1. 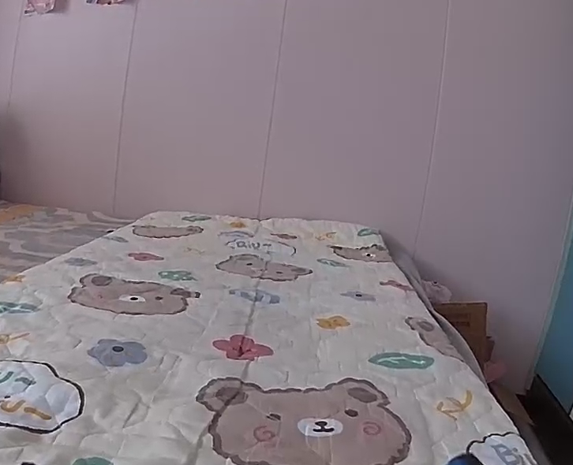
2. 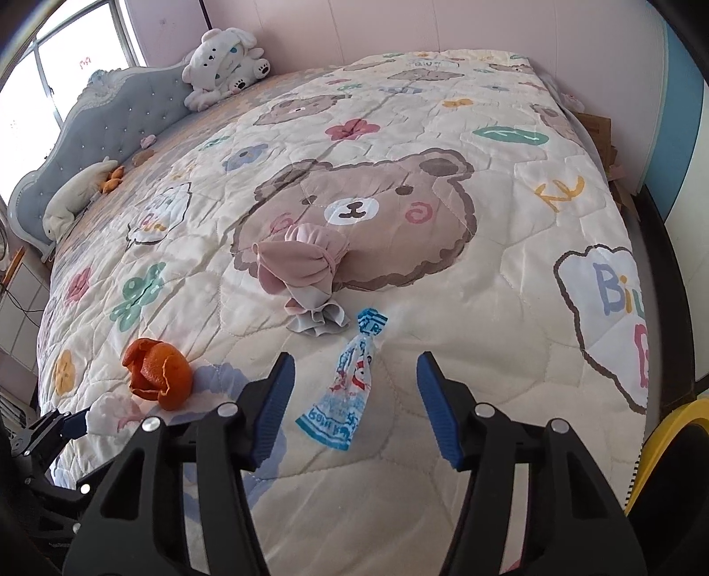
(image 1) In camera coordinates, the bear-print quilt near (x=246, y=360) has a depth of 2 feet.
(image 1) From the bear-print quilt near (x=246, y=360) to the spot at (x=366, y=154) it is 4 feet.
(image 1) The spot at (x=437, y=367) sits 2 feet from the camera.
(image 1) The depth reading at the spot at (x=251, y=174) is 6 feet.
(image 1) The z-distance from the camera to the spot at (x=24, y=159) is 6 feet.
